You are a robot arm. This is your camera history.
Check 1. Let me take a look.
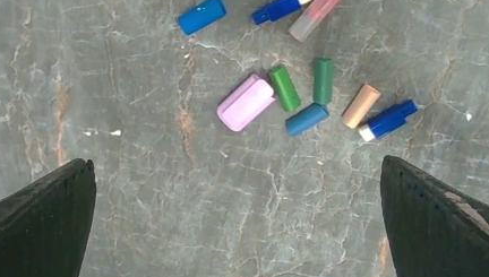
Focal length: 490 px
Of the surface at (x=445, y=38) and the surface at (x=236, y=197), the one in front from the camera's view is the surface at (x=445, y=38).
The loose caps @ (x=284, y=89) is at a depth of 33.8 cm.
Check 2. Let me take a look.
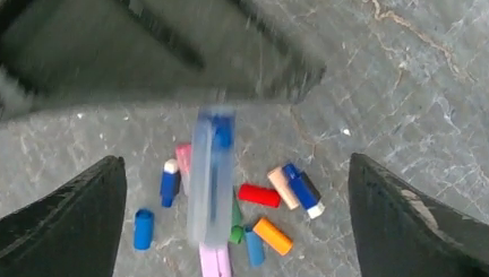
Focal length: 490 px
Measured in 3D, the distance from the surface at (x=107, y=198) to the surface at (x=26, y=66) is 4.0 cm.
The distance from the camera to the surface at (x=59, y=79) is 12.6 cm.
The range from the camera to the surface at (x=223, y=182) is 15.5 cm.
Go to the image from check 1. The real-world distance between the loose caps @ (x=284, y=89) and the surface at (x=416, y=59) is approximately 9.1 cm.
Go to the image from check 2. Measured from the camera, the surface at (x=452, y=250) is 8.0 cm away.
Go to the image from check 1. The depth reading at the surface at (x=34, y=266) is 10.7 cm.
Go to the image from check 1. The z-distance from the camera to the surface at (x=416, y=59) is 32.5 cm.
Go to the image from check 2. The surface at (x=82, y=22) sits 12.5 cm from the camera.
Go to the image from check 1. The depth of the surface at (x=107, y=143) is 38.5 cm.
